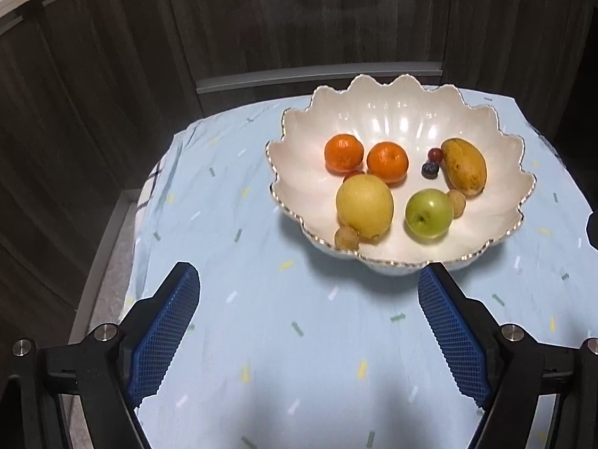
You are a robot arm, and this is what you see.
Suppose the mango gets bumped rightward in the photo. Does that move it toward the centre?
No.
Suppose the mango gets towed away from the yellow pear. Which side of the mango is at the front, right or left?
Right.
